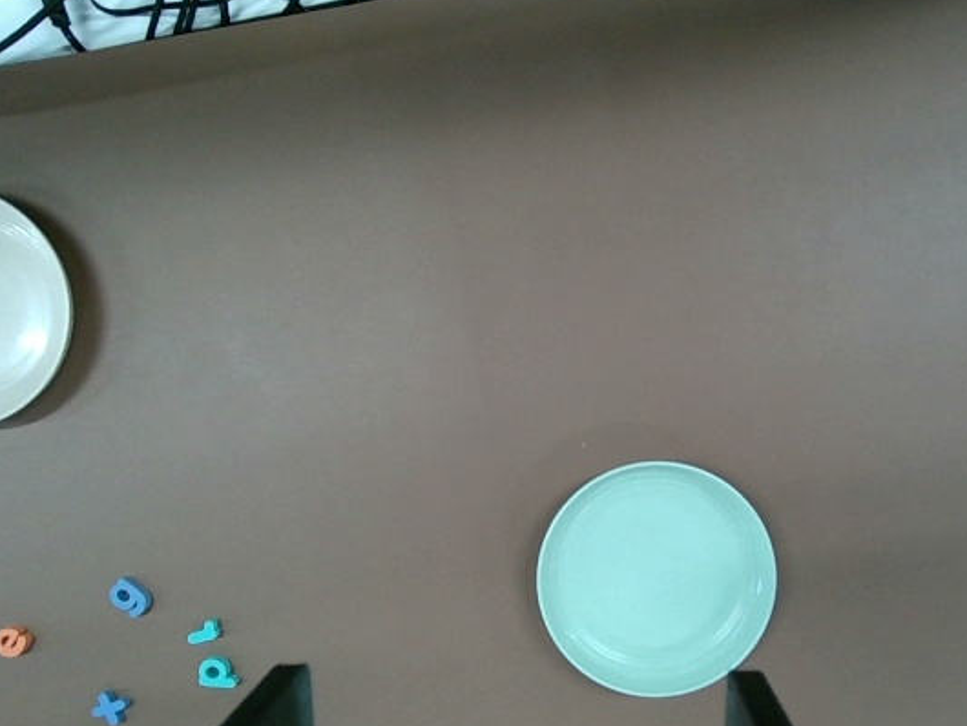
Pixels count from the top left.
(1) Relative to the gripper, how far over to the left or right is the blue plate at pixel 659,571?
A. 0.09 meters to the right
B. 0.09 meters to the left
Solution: A.
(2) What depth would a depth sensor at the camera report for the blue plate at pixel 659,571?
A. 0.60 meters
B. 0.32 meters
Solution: A.
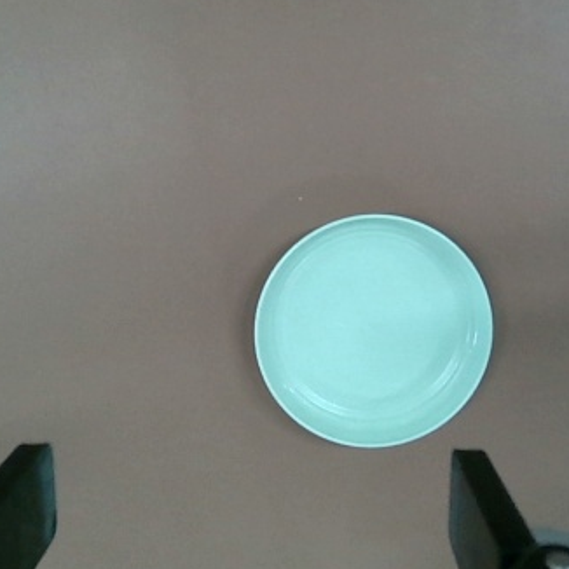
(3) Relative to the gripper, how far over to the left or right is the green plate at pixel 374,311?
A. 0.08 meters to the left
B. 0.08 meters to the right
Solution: B.
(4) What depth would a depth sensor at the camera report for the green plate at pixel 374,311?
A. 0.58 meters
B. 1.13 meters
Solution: A.
